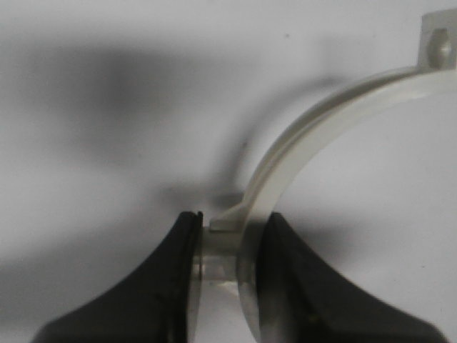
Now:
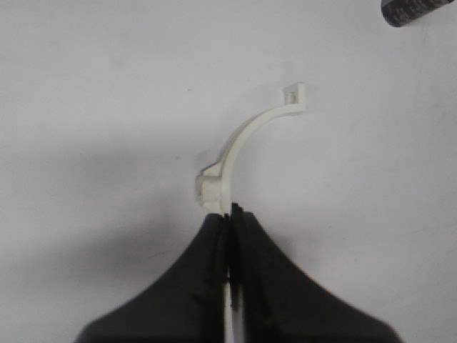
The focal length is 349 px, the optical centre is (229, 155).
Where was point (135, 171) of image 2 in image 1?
[163, 155]
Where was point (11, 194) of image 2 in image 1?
out of view
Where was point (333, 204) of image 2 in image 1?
[428, 232]
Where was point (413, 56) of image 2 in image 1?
out of view
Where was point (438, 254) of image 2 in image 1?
out of view
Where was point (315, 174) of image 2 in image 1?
[415, 189]
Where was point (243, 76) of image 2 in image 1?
[346, 24]
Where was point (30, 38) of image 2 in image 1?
out of view
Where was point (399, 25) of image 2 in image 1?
out of view
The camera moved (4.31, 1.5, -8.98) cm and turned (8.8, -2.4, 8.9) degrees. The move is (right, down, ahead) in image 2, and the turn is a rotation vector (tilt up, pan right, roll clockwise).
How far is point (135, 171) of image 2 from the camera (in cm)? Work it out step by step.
Match in image 1: (163, 155)
Lens distortion: small
Corrected for the turn = (163, 155) rotated by (-8.8, 2.4, -8.9) degrees = (182, 218)
Shift in x = 182 - 135 = 47 px
Pixels from centre = 182 - 229 = -47 px
Depth = (focal length * move right - pixels from centre * move ahead) / shift = (349 * 4.31 - (-47) * (-8.98)) / 47 = (1504.19 - 422.06) / 47 = 1082.13 / 47 = 23.0 cm
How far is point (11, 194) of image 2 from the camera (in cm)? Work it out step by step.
Match in image 1: out of view, so can't triangulate
Depth ~ 20.8 cm
